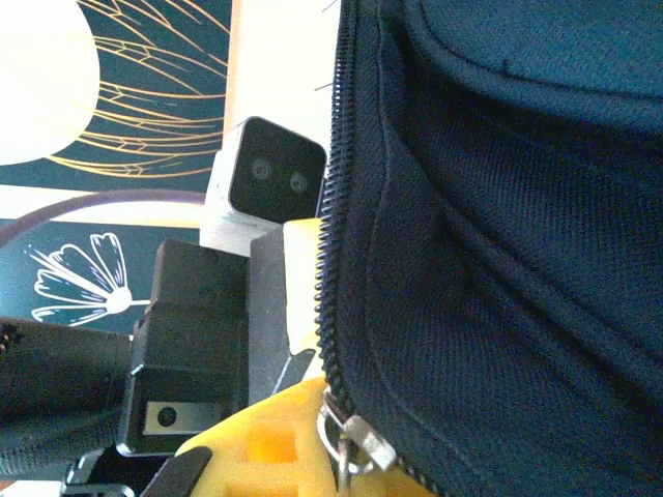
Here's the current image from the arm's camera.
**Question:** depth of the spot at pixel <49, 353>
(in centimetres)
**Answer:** The spot at pixel <49, 353> sits about 16.4 cm away.

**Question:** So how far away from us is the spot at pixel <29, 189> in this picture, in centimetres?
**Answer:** Depth: 53.0 cm.

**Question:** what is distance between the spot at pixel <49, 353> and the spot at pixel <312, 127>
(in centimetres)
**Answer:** Roughly 45.8 cm in a straight line.

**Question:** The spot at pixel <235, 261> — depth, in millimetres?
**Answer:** 151 mm or so.

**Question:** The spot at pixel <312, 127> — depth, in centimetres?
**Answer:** It's about 56.0 cm away.

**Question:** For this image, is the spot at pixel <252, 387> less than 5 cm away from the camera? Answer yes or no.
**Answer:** No

